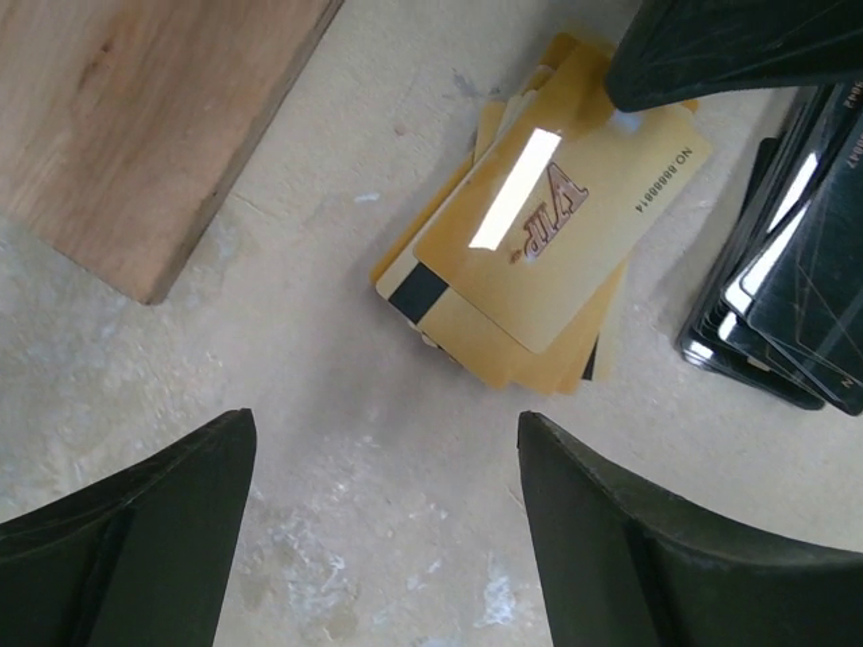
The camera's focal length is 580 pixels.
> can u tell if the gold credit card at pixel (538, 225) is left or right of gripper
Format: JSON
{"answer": "right"}
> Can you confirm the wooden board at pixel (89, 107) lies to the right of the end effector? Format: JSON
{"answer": false}
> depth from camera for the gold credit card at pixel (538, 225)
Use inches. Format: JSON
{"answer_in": 7.3}
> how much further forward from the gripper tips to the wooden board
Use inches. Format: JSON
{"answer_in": 4.5}
